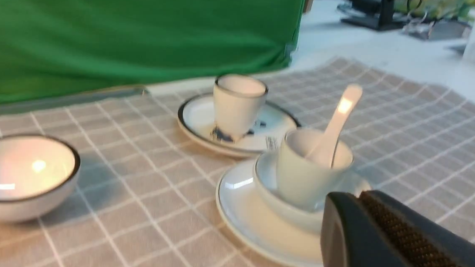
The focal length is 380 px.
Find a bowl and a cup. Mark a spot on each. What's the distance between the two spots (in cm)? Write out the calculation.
Bowl: pixel (13, 176), depth ≈ 39.4 cm
Cup: pixel (308, 180), depth ≈ 37.3 cm
Difference across the image ≈ 29.9 cm
Depth difference = 39.4 - 37.3 = 2.1 cm
Distance = √(difference across the image² + depth difference²) = √(29.9² + 2.1²) = 30.0 cm
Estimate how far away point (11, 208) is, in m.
0.32
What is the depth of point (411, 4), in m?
1.65
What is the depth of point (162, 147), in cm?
51.9
